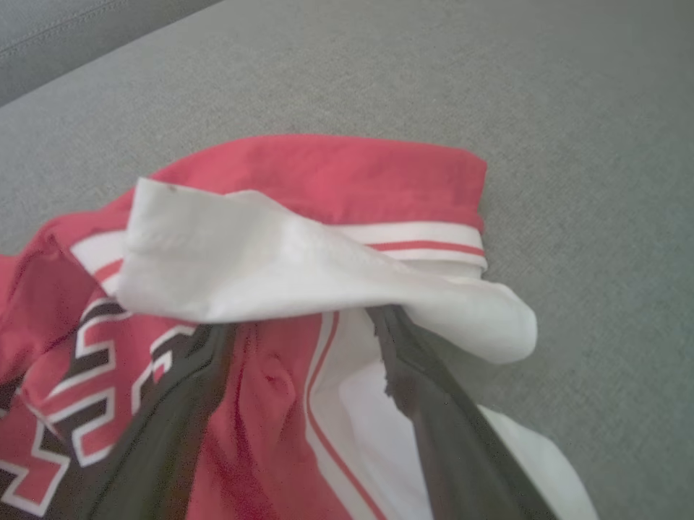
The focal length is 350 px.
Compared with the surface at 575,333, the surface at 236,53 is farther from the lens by 8.7 cm.
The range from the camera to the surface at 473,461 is 6.2 cm.
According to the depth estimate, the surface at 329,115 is 22.2 cm from the camera.
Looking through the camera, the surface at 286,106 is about 22.5 cm away.
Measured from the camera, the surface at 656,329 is 18.2 cm away.
